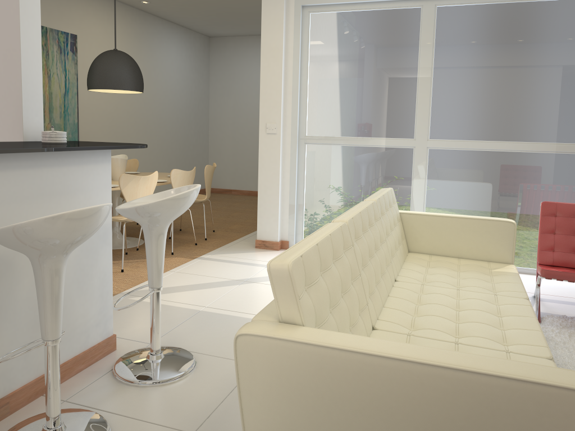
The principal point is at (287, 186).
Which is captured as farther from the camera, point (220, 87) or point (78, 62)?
point (220, 87)

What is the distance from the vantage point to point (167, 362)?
269 cm

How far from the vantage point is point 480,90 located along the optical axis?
4825mm

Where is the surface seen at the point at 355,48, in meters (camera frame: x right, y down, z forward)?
(0.71, -1.44, 5.18)

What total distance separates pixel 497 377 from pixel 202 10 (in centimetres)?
770

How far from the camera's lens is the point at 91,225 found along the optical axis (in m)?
1.90

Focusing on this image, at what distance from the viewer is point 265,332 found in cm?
141

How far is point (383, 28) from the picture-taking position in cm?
508

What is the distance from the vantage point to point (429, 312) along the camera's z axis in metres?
2.45

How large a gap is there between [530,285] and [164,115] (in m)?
6.49

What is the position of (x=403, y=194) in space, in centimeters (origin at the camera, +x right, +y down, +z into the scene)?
(120, 9, 516)

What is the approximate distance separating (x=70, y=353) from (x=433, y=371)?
2.06 meters

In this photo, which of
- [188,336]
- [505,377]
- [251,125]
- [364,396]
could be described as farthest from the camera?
[251,125]

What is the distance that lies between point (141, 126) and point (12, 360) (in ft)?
20.6

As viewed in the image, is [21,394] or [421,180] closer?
[21,394]

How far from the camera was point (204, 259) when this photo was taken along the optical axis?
199 inches

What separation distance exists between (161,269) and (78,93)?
4967mm

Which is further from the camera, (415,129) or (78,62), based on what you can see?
(78,62)

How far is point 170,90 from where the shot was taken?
8.91 meters

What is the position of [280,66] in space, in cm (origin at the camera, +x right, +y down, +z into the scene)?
(-7, -128, 531)

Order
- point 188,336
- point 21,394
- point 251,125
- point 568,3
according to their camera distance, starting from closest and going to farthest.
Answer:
point 21,394 < point 188,336 < point 568,3 < point 251,125

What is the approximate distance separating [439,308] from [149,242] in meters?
1.53

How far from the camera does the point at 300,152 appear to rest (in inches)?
216
